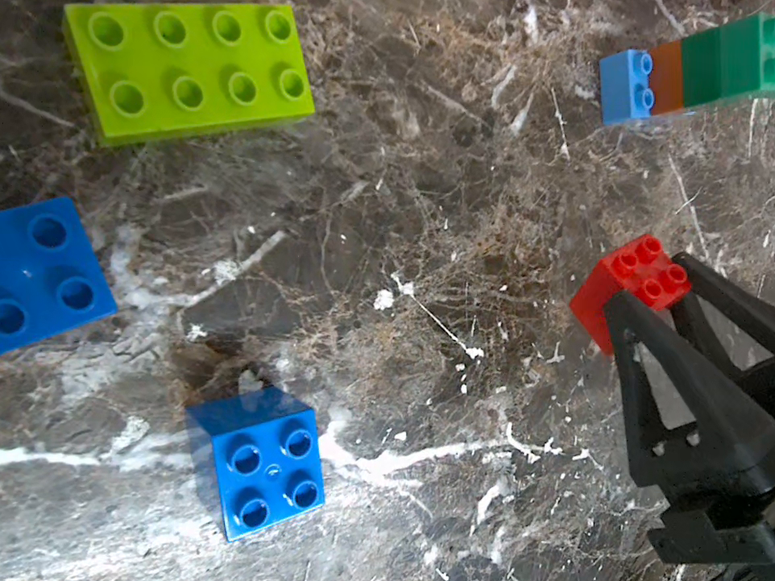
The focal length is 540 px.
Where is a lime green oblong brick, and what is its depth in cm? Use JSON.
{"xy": [186, 70], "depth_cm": 15.8}
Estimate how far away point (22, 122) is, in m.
0.153
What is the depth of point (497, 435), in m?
0.276
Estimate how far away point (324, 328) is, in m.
0.214
